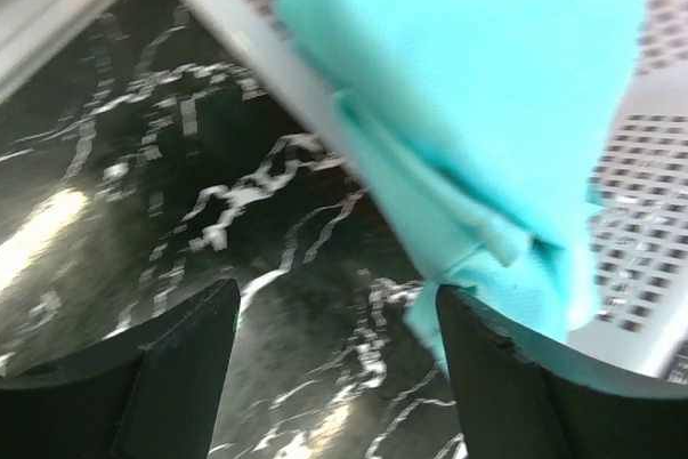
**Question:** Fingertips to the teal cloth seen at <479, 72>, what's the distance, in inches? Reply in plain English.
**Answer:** Distance is 3 in.

